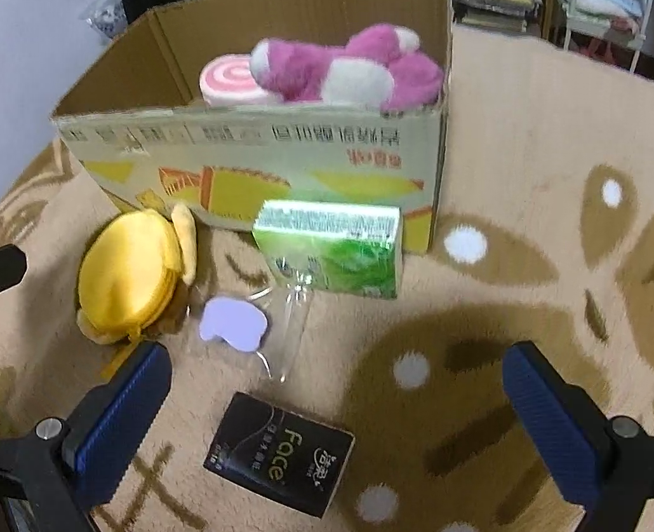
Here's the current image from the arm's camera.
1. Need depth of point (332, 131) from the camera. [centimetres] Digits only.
15.9
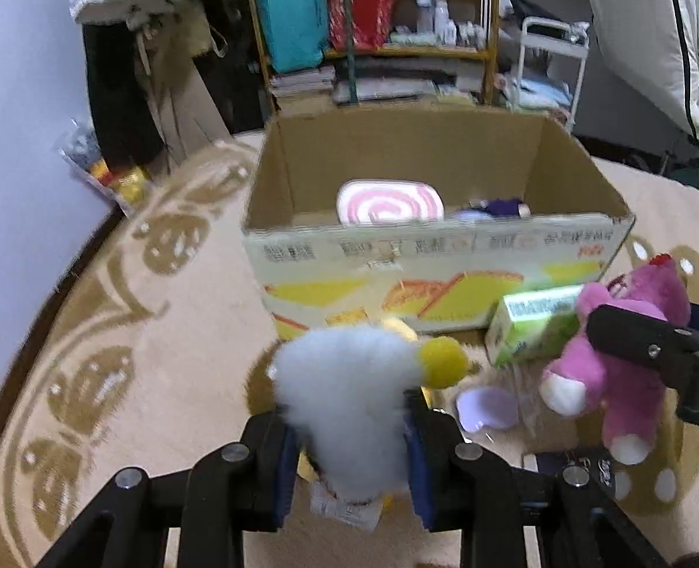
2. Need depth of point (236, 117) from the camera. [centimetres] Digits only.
104.4
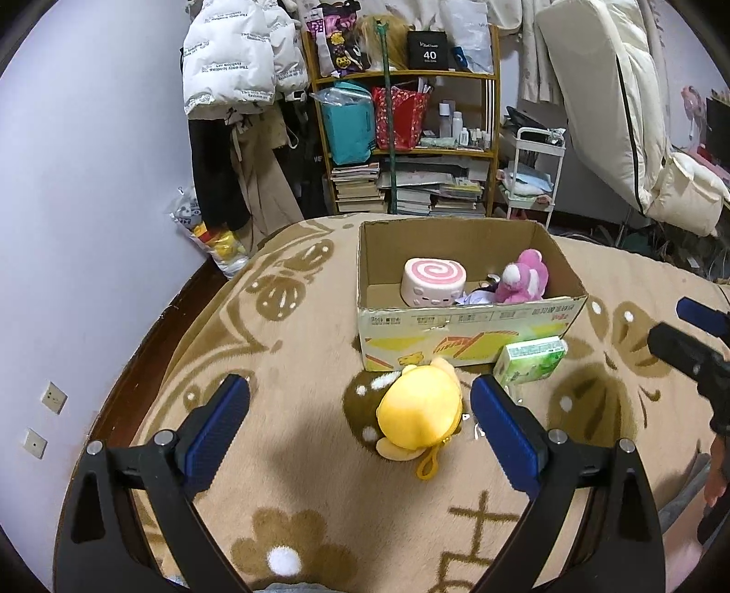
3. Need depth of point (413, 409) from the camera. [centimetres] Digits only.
25.0
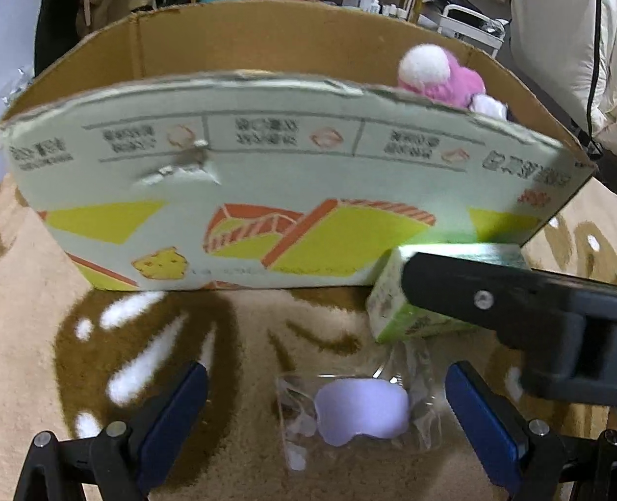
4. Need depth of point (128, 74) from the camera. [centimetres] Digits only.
14.8
